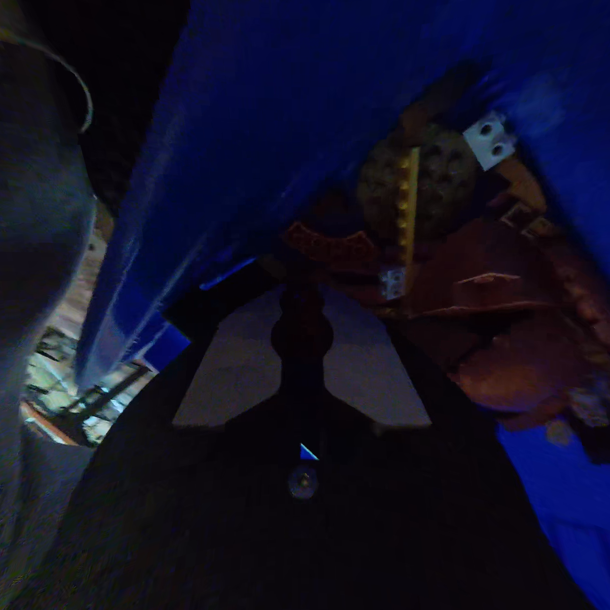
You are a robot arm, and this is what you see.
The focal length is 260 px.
Query: Please determine how far apart the surface at column 596, row 77 and the surface at column 561, row 430 are. [cm] Tell me briefly.
Result: My estimate is 15.1 cm.
Query: Please determine how far apart the surface at column 321, row 211 and the surface at column 496, row 326 are. [cm] Tell me briefly.
Result: My estimate is 10.0 cm.
Query: Please determine how far apart the surface at column 20, row 140 and the surface at column 569, row 528 are. [cm] Tell me briefly.
Result: My estimate is 33.2 cm.
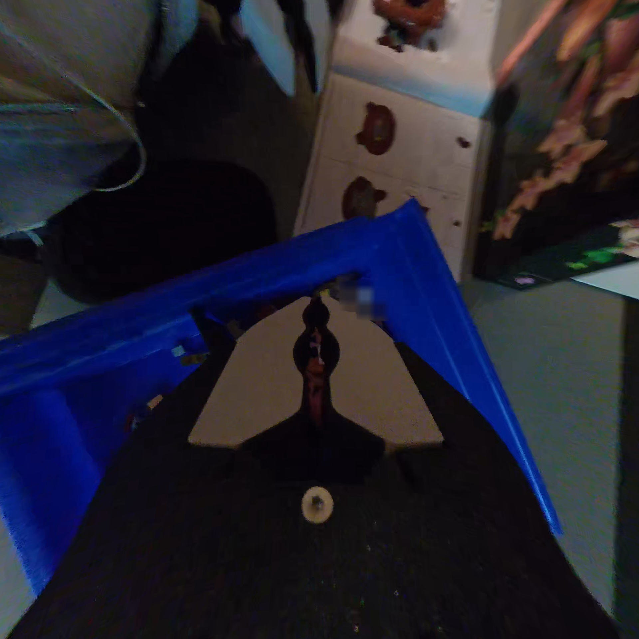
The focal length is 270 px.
Query: Please determine how far apart the surface at column 62, row 190 and the surface at column 437, row 321 are. [cm] Tell me briefly.
Result: My estimate is 28.2 cm.
Query: Please determine how far apart the surface at column 267, row 310 and the surface at column 257, row 376 are. [cm] Tell me briefly.
Result: My estimate is 15.1 cm.
Query: Please determine how far apart the surface at column 335, row 234 and the surface at column 298, row 164 are. [cm] Tell me briefly.
Result: My estimate is 16.2 cm.
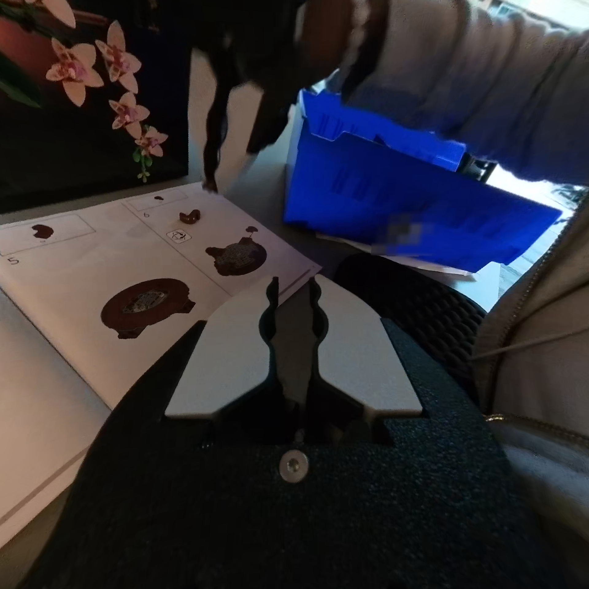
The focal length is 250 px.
Query: Please determine how far apart the surface at column 519, row 585 and the surface at column 44, row 202 are. [cm] Tell me briefly.
Result: My estimate is 30.4 cm.
Query: Please determine how far apart the surface at column 44, row 127 and the surface at column 229, row 40 are. [cm] Tell me briefly.
Result: My estimate is 13.8 cm.
Query: Please determine how far apart the surface at column 86, row 390 and the surface at column 192, row 232 are. [cm] Tell me briefly.
Result: My estimate is 14.8 cm.
